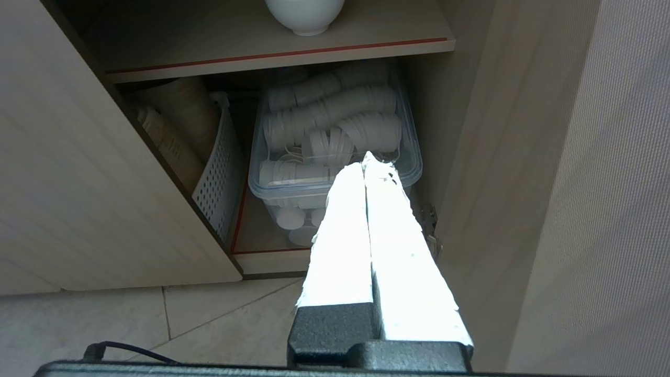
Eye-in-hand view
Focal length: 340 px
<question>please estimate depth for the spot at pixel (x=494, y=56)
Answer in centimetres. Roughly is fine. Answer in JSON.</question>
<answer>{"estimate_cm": 32}</answer>
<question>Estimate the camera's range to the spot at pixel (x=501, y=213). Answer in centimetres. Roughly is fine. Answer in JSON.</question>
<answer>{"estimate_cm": 35}</answer>
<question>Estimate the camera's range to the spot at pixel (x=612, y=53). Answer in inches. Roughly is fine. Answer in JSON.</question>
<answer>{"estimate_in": 7}</answer>
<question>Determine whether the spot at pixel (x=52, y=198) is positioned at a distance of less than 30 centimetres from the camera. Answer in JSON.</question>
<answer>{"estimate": false}</answer>
